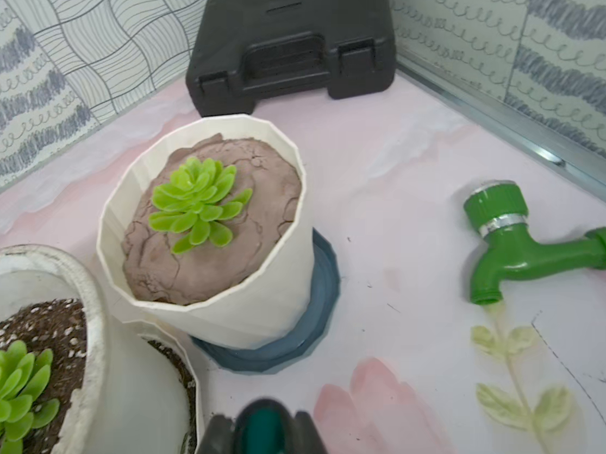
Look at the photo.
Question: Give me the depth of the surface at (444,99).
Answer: about 40.7 cm

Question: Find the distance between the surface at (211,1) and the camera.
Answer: about 48.7 cm

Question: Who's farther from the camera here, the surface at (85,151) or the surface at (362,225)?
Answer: the surface at (85,151)

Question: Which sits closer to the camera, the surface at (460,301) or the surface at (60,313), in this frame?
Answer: the surface at (60,313)

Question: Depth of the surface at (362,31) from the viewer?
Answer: about 38.3 cm

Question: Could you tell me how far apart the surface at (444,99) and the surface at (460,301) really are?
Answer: about 21.4 cm

